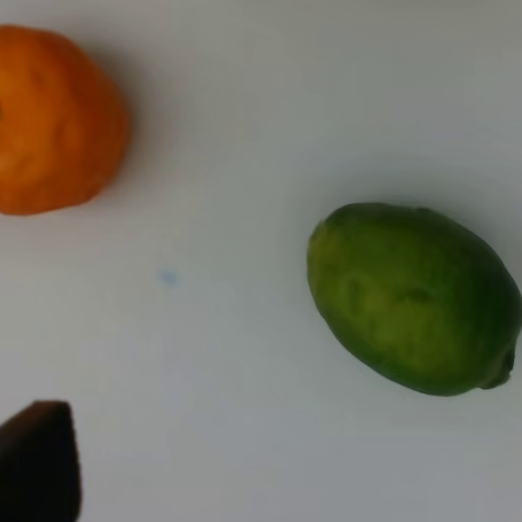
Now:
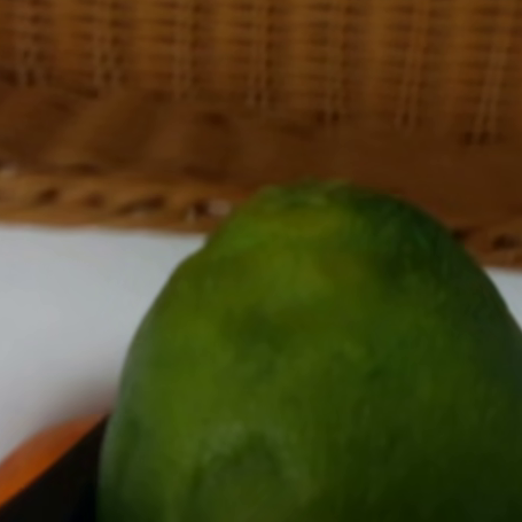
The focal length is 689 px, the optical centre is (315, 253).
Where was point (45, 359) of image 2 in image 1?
[20, 2]
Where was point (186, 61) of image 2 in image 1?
out of view
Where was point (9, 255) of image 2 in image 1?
out of view
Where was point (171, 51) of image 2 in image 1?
out of view
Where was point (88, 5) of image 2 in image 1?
out of view
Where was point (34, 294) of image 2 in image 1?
out of view
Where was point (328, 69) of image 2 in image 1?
out of view
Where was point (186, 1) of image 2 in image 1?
out of view
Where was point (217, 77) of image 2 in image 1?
out of view
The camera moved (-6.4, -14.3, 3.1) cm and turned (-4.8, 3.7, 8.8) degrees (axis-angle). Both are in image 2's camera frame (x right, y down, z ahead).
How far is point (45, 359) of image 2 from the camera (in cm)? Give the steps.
Match in image 1: (20, 2)
Lens distortion: small
Corrected for the turn = (20, 2) rotated by (4.8, -3.7, -8.8) degrees = (-87, -19)
Disparity in y = -19 - 359 = -378 px
Pixels from centre = -19 - 253 = -272 px
Depth = (focal length * move down - pixels from centre * move ahead) / disparity = (689 * (-14.3) - (-272) * 3.1) / (-378) = (-9852.7 - (-843.2)) / (-378) = -9009.5 / (-378) = 23.8 cm
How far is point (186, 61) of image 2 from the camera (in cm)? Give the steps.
Match in image 1: out of view, so can't triangulate
Depth by eye ≈ 22.5 cm
